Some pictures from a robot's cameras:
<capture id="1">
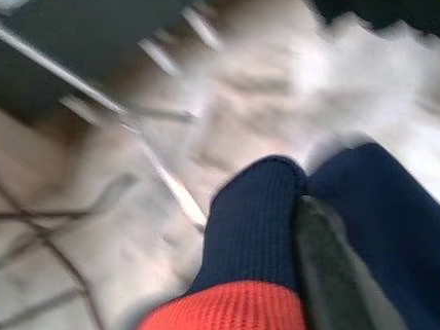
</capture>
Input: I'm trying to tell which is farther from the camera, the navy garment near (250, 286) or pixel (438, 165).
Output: pixel (438, 165)
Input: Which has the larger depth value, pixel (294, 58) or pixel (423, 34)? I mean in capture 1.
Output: pixel (294, 58)
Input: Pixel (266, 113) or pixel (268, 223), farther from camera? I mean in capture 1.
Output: pixel (266, 113)
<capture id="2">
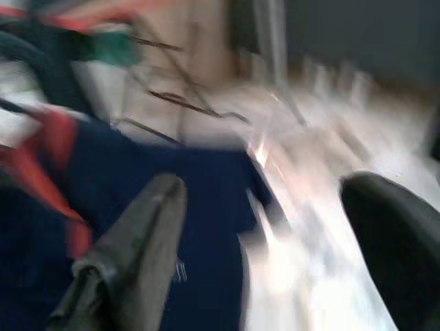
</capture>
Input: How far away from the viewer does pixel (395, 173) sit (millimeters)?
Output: 1028
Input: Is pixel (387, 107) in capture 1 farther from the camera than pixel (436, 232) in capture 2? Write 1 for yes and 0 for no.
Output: 1
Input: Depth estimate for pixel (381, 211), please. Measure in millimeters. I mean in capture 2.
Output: 78
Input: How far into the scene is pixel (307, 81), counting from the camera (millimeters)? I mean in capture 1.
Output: 1145
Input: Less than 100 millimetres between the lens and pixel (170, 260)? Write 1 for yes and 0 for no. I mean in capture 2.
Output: 1
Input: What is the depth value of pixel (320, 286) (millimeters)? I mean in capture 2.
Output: 780
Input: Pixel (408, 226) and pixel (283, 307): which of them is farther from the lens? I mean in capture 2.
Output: pixel (283, 307)
